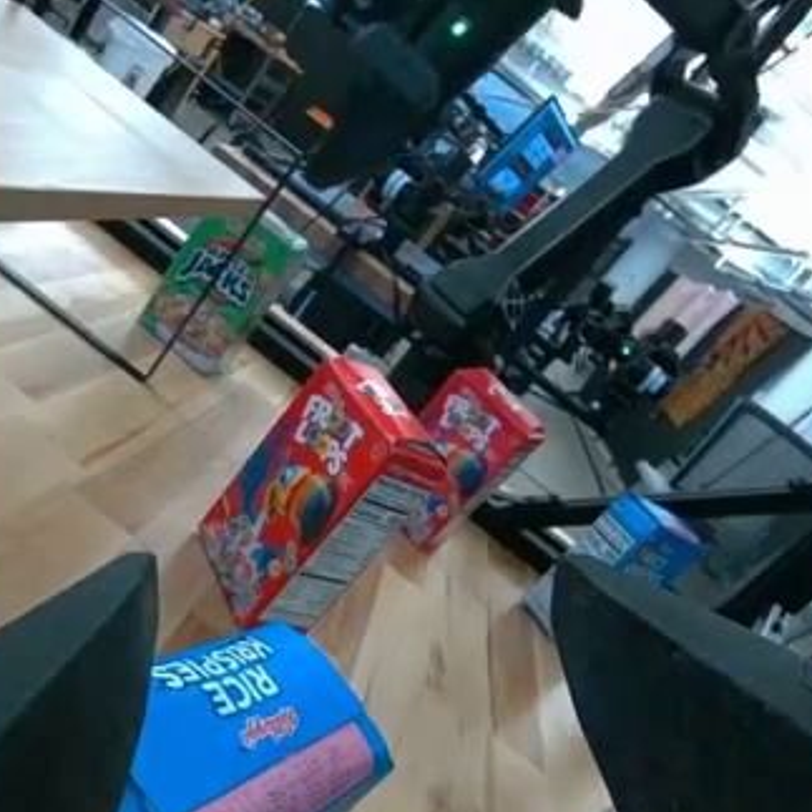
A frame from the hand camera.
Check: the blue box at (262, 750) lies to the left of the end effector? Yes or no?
yes
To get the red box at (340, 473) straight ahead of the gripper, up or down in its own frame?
down
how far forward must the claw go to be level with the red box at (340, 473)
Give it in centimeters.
25.1 centimetres
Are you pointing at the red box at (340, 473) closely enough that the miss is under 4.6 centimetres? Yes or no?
no
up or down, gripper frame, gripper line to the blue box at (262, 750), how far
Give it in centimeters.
down: 4.3 centimetres
